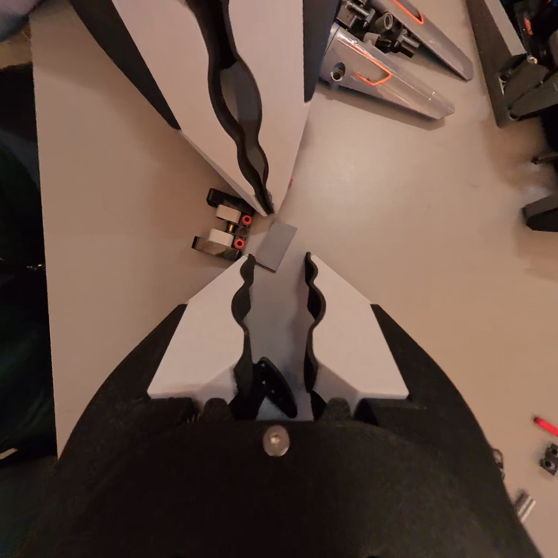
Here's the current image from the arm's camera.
depth of the surface at [325, 197]
Answer in cm.
Answer:
About 15.6 cm
depth of the surface at [372, 173]
Answer in cm.
Answer:
About 15.4 cm
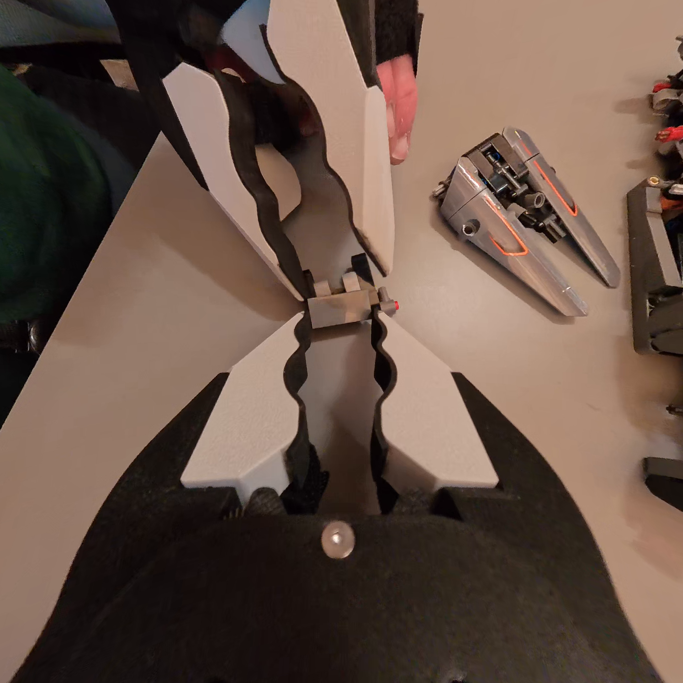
depth of the surface at [663, 544]
Answer in cm.
Answer:
About 13.0 cm
depth of the surface at [419, 59]
Answer in cm.
Answer:
About 20.6 cm
